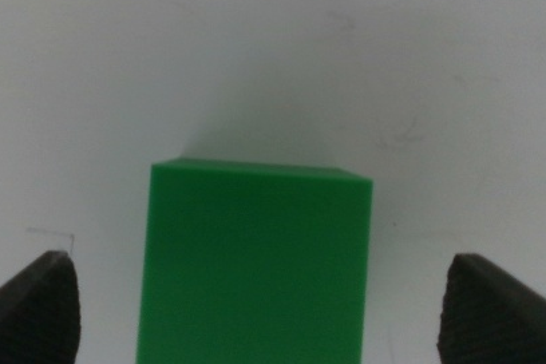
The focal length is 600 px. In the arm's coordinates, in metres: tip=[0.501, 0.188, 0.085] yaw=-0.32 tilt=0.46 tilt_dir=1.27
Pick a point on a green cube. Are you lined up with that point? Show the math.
Green cube: at (256, 266)
Going straight down, the gripper lands at: (254, 292)
Error right in the image ≈ 0.001 m
Error up in the image ≈ 0.006 m
Image right, in the arm's axes = (cos(yaw), sin(yaw)) = (cos(-0.32), sin(-0.32)) = (0.949, -0.315)
Image up, in the arm's axes = (-sin(yaw), cos(yaw)) = (0.315, 0.949)
Move = error right * image right + error up * image up = 0.001 * (0.949, -0.315) + 0.006 * (0.315, 0.949) = (0.003, 0.005) m
Target = tip + move = (0.501, 0.188) + (0.003, 0.005) = (0.504, 0.193) m
Distance to move = sqrt(0.003^2 + 0.005^2) = 0.006 m
Lined up (within 0.02 m)? 0.006 < 0.02, so yes
